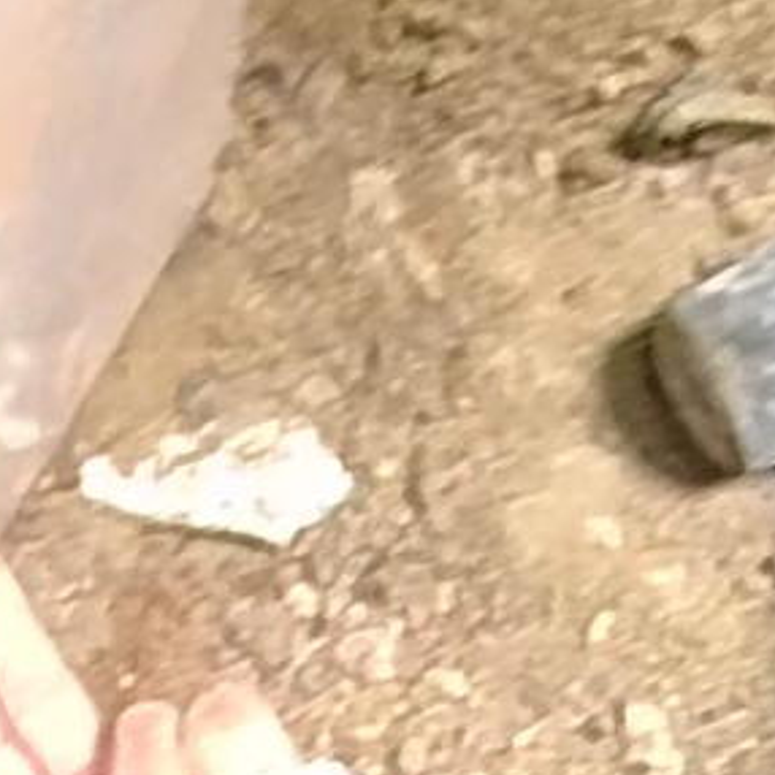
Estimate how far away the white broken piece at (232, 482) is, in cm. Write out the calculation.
Endpoints: (78, 482), (354, 482)
Physical size ≈ 8.4 cm
Size in pixels = 354 − 78 = 276 px
Focal length ≈ 1750 px
Distance = focal length × physical size ÷ size in pixels = 1750 × 8.4 ÷ 276 = 53.3 cm
